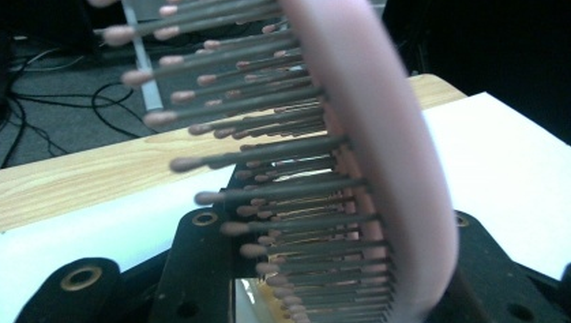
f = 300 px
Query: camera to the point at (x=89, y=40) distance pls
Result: 50.2 in.
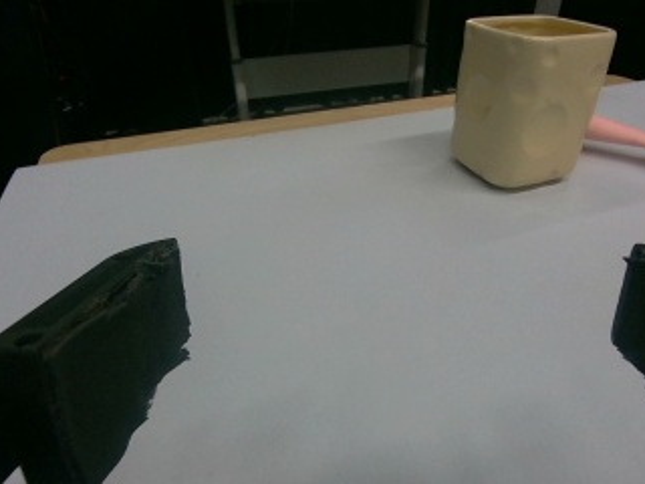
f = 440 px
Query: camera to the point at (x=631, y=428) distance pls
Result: 6.6 in.
